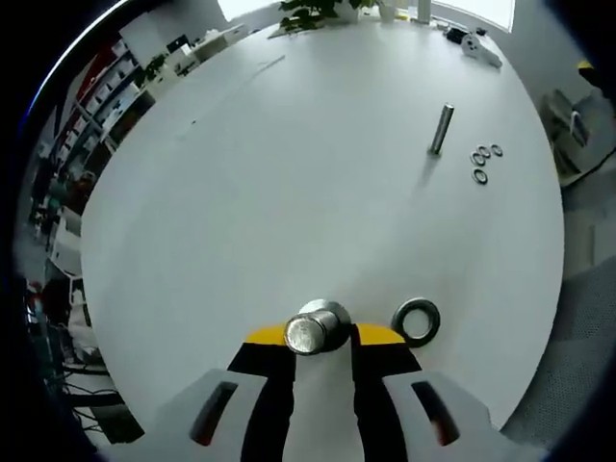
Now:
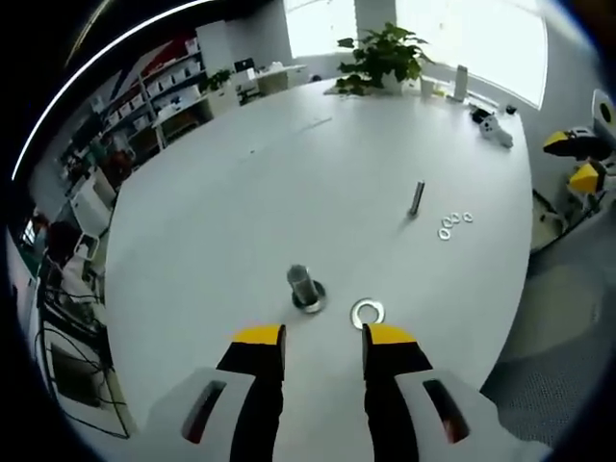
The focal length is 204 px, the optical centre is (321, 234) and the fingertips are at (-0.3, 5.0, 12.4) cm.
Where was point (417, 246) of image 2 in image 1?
[453, 196]
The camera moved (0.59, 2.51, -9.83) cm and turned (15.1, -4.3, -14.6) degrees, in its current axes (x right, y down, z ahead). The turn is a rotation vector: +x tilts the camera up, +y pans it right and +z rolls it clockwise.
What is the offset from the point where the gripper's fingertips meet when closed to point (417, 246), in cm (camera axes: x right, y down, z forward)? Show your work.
Same point in image 1: (453, 196)
Lens distortion: too large to triangulate
Estimated depth ≈ 24.3 cm
Right of the camera ≈ 12.4 cm
Down from the camera ≈ 1.6 cm
Offset = (right, down, depth) - fingertips = (12.4, 1.6, 24.3) - (-0.3, 5.0, 12.4) = (12.7, -3.4, 11.9) cm
Between the fingers? no
